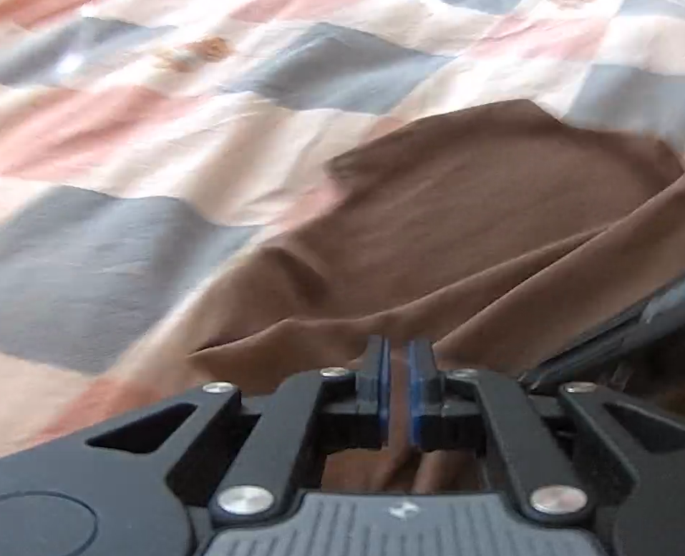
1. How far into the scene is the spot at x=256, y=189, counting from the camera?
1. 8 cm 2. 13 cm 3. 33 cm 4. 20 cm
3
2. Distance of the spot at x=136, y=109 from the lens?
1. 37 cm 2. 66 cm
1
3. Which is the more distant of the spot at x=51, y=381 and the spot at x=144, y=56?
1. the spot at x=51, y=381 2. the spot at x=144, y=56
2
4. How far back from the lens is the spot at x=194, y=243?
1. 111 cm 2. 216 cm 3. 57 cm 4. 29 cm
4
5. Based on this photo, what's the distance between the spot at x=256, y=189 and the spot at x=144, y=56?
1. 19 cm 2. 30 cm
1
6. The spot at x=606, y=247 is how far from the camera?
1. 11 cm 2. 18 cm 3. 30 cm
3
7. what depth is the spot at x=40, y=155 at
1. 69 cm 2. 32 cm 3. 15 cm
2
